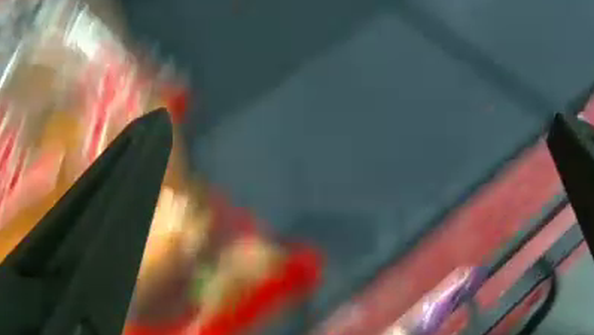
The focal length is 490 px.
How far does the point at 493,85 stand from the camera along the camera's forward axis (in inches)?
11.59

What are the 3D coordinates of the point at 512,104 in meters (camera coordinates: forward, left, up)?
(0.284, -0.129, 0.037)

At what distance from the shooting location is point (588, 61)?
0.943ft

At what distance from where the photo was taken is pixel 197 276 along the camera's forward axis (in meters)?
0.219

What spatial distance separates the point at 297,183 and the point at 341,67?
9.0 centimetres

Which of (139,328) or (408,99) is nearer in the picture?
(139,328)

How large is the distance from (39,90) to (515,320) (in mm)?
1025

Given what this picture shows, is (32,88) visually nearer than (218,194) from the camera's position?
Yes

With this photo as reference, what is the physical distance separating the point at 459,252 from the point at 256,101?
6.15 inches

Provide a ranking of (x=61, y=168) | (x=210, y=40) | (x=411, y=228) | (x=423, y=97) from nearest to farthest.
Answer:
(x=61, y=168), (x=411, y=228), (x=423, y=97), (x=210, y=40)

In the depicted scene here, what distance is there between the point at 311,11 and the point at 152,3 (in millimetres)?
129

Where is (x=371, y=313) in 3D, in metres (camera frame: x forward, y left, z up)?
(0.244, -0.038, -0.073)

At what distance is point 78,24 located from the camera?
21.9 cm

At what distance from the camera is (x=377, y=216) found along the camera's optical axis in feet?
0.871

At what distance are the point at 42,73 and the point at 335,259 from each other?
16.3 centimetres

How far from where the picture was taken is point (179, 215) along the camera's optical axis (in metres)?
0.212

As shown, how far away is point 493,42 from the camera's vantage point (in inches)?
12.22

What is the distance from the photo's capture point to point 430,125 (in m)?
0.288

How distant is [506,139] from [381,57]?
98 mm

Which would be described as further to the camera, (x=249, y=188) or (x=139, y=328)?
(x=249, y=188)

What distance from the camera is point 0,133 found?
0.215 metres

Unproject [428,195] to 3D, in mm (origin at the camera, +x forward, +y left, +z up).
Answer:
(266, -72, -16)

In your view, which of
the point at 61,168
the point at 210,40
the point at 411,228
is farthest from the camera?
the point at 210,40
